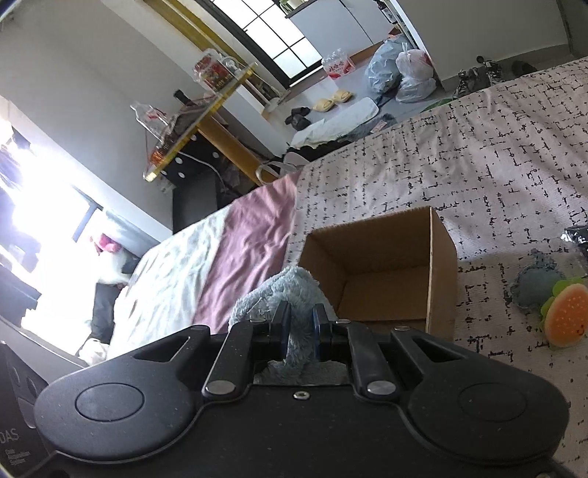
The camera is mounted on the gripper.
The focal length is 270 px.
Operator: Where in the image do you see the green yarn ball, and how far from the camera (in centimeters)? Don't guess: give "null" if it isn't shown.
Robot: null
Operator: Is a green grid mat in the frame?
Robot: no
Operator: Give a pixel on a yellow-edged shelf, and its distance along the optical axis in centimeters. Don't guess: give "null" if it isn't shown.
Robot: x=204, y=117, 63 centimetres
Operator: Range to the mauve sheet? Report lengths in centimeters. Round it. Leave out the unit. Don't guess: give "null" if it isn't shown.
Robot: 60
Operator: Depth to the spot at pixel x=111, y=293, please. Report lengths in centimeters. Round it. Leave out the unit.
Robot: 201
